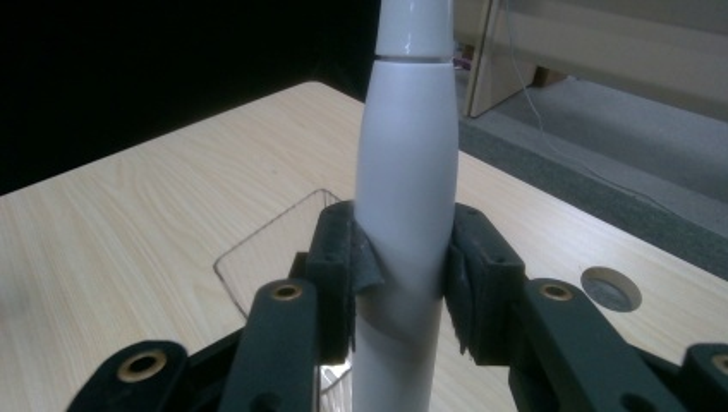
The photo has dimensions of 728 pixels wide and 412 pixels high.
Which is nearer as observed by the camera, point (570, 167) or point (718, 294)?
point (718, 294)

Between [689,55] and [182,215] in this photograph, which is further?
[689,55]

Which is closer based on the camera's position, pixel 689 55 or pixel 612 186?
pixel 689 55

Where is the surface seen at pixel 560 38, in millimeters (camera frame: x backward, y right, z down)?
(-1448, 771, -653)

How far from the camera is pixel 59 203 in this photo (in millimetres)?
431

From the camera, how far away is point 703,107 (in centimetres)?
123.6

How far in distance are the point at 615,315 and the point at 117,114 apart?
0.79 m

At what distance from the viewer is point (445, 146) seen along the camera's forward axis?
82mm

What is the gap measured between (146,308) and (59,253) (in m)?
0.13

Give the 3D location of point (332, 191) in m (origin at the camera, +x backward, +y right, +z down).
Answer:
(-0.444, -0.037, -0.017)

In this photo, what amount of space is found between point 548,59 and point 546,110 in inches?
18.24

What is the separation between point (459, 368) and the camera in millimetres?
289

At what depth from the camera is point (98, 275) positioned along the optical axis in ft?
1.17

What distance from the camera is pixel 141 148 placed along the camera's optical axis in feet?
1.69

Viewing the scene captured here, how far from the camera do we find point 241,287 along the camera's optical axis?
0.25 m

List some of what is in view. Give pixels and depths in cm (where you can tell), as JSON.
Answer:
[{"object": "clear box", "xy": [273, 249]}, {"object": "toothbrush", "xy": [404, 213], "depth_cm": 8.5}]

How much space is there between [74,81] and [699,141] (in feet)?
7.60

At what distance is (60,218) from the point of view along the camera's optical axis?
1.351 ft
